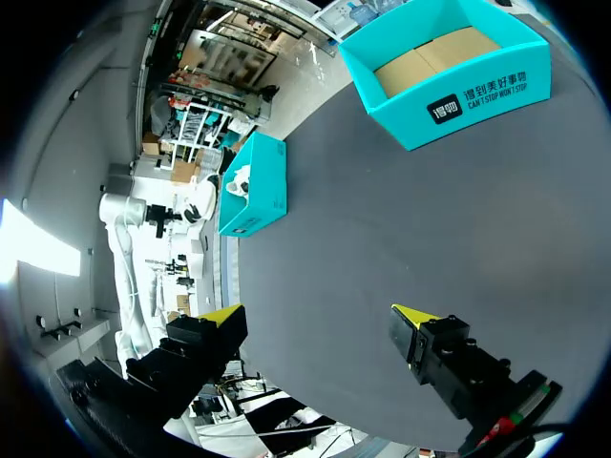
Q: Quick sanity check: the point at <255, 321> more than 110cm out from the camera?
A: No.
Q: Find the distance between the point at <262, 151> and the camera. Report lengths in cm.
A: 62.8cm.
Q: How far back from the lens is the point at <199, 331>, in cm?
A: 6.2cm.
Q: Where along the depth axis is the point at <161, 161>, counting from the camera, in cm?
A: 358.1cm.
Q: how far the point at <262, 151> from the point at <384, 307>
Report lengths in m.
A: 0.601m.
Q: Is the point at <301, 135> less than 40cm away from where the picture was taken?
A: No.
